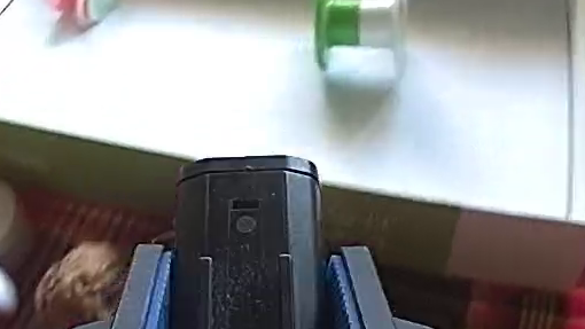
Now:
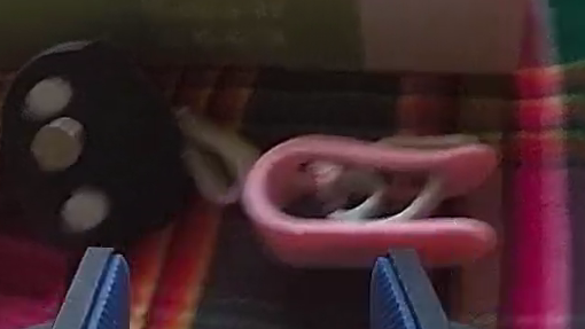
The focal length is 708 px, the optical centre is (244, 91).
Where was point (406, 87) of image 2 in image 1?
[476, 293]
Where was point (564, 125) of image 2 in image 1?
out of view
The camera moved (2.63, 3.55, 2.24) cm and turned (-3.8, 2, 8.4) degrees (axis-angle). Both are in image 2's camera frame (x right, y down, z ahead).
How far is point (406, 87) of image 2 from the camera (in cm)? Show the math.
Match in image 1: (476, 293)
Lens distortion: too large to triangulate
Depth by eye ~ 16.7 cm
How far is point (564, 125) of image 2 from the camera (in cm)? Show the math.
Match in image 1: out of view, so can't triangulate
Depth by eye ~ 15.1 cm
